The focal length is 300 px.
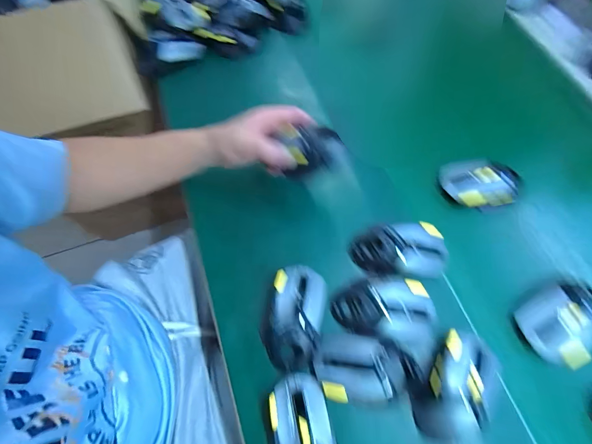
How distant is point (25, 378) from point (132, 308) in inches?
7.39

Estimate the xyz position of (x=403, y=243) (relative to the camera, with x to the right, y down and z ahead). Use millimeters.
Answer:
(135, 27, 370)

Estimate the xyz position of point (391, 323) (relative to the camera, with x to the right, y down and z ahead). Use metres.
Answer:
(0.110, 0.116, 0.340)

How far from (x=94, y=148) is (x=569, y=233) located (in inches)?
31.50

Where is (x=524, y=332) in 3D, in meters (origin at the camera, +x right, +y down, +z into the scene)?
(0.277, 0.134, 0.359)

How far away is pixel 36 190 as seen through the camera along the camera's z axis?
0.311 m

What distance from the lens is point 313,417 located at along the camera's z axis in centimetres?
31.4

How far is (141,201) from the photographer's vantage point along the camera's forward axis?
0.988 meters

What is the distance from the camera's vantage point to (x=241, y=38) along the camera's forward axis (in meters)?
0.541

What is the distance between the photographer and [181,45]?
532mm

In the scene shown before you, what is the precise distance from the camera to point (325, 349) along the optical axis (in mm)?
338

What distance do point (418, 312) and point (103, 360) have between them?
1.140 ft

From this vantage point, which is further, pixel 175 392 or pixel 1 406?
pixel 175 392

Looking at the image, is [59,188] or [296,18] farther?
[296,18]

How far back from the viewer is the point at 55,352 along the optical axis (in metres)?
0.307

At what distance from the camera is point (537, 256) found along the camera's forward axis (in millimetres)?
584

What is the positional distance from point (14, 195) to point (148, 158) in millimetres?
144

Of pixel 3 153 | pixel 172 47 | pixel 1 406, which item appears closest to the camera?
pixel 1 406

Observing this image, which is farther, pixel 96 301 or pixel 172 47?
pixel 172 47

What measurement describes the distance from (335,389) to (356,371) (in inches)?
1.19

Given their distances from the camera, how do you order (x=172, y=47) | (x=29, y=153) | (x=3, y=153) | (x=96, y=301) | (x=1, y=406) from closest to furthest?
(x=1, y=406) → (x=3, y=153) → (x=29, y=153) → (x=96, y=301) → (x=172, y=47)

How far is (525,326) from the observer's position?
1.180ft

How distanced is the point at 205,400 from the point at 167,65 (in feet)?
1.843
